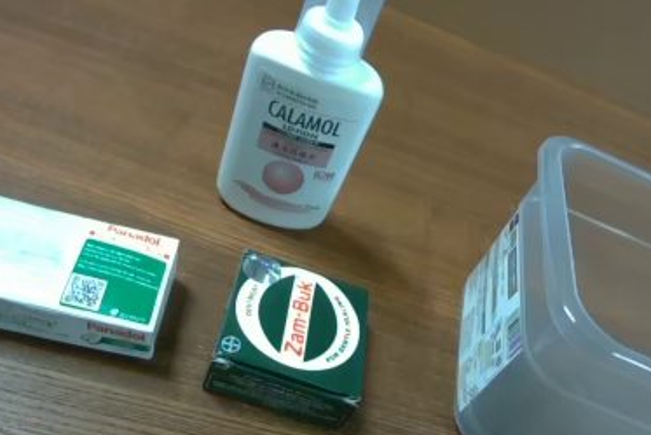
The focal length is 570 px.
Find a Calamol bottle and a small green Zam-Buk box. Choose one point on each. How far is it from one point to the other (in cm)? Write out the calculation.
Calamol bottle: pixel (311, 89), depth ≈ 24.3 cm
Small green Zam-Buk box: pixel (292, 348), depth ≈ 23.2 cm
Difference in the image plane ≈ 11.0 cm
Depth difference = 24.3 - 23.2 = 1.1 cm
Distance = sqrt(difference in the image plane^2 + depth difference^2) = sqrt(11.0^2 + 1.1^2) = 11.1 cm
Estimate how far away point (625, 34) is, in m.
0.54
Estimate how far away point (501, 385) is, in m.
0.22
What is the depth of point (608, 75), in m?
0.57
